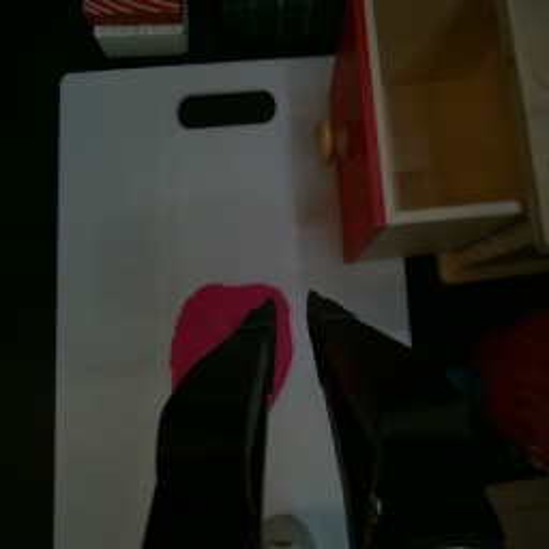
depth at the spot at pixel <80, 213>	27.6 cm.
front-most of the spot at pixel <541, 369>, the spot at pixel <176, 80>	The spot at pixel <541, 369>.
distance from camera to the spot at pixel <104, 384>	25.9 cm.
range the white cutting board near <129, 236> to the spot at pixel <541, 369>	29.4 cm.
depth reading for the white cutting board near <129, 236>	27.4 cm.
